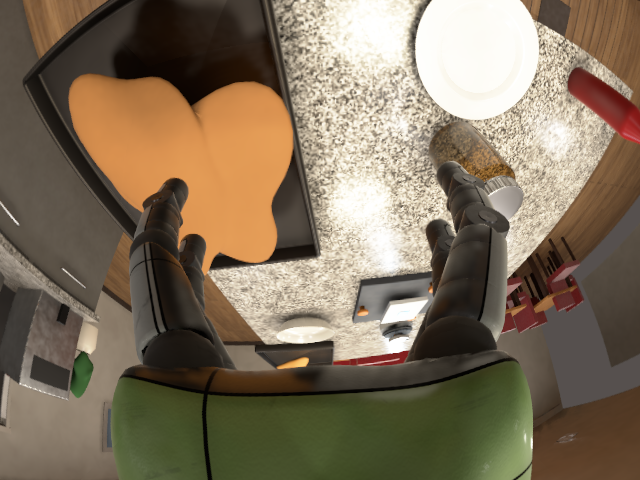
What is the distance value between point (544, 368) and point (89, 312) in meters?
7.53

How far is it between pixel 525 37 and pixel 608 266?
8668mm

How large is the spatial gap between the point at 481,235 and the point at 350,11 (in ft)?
1.20

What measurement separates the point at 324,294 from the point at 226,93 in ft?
2.54

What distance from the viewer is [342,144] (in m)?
0.44

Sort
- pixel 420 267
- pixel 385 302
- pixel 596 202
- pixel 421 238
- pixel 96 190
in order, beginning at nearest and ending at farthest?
pixel 96 190, pixel 421 238, pixel 420 267, pixel 385 302, pixel 596 202

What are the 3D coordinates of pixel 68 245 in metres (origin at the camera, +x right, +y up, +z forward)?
(-1.643, -0.036, 1.094)

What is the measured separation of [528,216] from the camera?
0.64 metres

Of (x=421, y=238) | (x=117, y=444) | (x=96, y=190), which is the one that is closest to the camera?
(x=117, y=444)

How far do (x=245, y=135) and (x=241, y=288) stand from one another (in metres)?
0.65

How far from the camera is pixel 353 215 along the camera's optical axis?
1.942 ft

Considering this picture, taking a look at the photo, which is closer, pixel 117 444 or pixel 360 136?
pixel 117 444

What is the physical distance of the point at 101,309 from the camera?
2.55 metres

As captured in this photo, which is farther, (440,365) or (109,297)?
(109,297)

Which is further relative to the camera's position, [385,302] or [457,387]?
[385,302]

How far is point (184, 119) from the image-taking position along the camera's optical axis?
24.1cm

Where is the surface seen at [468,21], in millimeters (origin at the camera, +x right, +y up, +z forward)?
(228, 335, 242)

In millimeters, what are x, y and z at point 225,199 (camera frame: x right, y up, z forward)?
(-139, 60, 357)

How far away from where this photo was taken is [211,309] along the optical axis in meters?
3.30

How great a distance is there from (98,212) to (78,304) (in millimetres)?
710

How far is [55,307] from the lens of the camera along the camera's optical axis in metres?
0.95

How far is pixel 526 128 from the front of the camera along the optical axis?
0.40 meters

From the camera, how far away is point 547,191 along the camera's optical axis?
0.55 m
